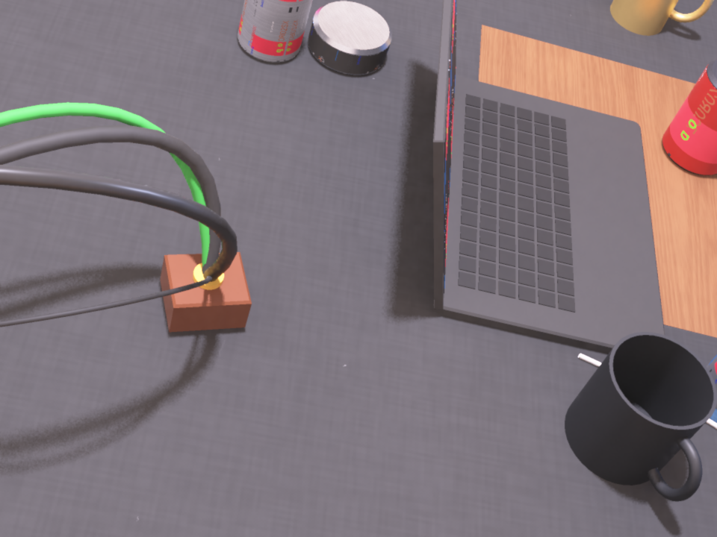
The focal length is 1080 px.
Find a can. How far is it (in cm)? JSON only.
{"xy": [349, 38], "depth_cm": 111.0}
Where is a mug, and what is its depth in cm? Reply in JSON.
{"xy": [656, 393], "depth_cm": 91.9}
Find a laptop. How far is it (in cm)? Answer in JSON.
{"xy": [539, 213], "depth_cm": 104.8}
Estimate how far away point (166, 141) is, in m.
0.79
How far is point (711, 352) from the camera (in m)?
1.00
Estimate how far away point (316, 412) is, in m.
0.86
